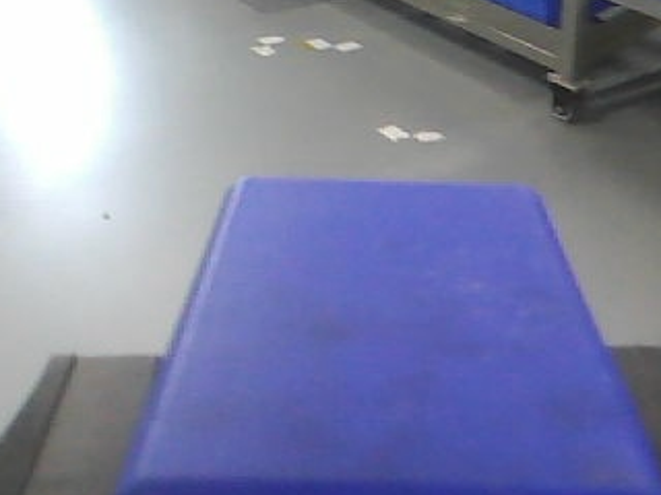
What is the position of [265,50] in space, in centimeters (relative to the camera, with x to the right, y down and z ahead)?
(-17.4, -52.5, 268.3)

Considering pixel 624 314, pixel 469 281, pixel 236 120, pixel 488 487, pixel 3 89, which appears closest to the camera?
pixel 488 487

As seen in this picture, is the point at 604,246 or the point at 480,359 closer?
the point at 480,359

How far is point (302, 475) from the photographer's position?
0.081m

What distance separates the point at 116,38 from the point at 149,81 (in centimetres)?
30.3

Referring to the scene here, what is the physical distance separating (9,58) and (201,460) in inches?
107.96

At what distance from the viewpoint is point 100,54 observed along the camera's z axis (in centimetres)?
267.0

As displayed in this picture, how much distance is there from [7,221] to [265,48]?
0.946 m

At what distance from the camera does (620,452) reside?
8.1 centimetres

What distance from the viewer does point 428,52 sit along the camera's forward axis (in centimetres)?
265.1

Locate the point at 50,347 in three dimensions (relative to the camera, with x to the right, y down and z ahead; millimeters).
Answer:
(-449, 158, 1699)

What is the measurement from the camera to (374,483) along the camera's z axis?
80mm

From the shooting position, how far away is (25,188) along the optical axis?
6.935 feet

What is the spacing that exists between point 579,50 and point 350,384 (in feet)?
7.402

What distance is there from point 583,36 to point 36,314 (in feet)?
4.218

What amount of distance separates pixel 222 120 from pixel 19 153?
0.444m

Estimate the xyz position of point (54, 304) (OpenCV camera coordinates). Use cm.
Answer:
(-46.8, 9.3, 178.8)

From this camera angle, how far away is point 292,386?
0.090 metres

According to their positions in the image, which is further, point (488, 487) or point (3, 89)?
point (3, 89)

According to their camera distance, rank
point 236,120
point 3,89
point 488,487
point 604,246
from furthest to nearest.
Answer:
point 3,89 > point 236,120 > point 604,246 > point 488,487

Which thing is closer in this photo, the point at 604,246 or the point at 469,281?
the point at 469,281

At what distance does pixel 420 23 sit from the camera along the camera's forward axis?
111.34 inches

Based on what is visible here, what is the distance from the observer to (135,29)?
281.4 centimetres
